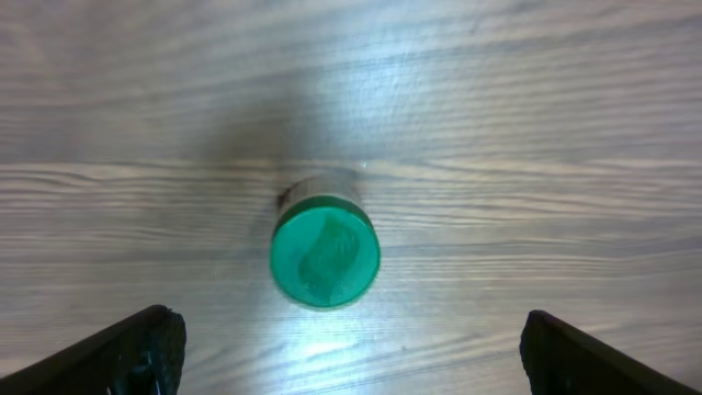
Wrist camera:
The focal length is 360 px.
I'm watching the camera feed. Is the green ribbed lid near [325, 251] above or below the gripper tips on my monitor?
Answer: above
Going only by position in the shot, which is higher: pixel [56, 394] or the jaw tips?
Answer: the jaw tips
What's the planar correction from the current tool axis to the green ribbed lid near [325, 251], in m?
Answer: left 0.015 m; down 0.047 m
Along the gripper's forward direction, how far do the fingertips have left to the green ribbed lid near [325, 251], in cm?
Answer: 10.3 cm
